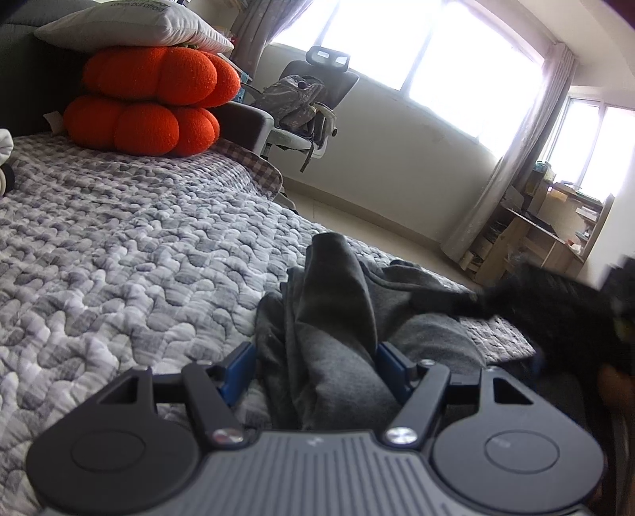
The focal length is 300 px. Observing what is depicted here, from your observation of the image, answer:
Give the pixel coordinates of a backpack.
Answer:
(301, 99)

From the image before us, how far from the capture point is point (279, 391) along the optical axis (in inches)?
5.60

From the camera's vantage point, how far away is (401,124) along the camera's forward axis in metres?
2.04

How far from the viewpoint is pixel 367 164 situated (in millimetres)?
2206

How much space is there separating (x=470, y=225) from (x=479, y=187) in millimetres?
389

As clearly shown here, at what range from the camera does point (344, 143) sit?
2.13m

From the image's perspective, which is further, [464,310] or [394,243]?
[394,243]

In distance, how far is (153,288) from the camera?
17.0 centimetres

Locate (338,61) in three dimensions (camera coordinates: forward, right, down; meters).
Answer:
(1.490, 0.151, -1.370)

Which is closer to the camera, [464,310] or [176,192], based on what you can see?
[464,310]

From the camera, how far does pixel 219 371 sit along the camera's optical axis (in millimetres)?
100

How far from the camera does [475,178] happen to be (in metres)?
2.21

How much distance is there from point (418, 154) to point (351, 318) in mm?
2407

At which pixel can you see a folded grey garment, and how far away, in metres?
(333, 329), 0.142 metres

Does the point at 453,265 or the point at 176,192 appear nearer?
the point at 176,192

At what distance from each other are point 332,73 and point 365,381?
1.91 meters

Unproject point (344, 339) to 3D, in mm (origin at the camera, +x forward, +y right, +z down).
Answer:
(139, 14, 28)

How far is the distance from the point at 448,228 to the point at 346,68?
1.61 meters

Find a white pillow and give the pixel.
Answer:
(131, 24)

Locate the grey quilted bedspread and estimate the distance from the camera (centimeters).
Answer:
(118, 254), 18.4 centimeters

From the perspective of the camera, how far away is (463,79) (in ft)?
6.02
